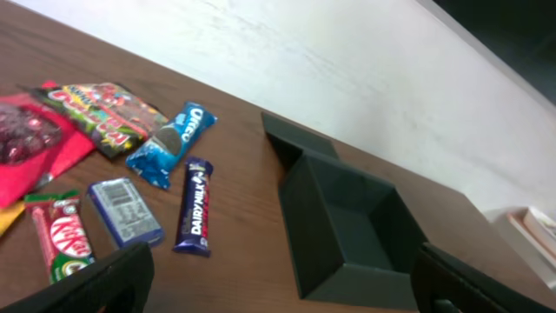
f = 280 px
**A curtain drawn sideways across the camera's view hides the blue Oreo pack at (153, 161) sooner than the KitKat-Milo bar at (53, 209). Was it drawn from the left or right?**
Right.

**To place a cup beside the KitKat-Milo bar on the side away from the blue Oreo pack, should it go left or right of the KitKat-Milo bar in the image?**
Left.

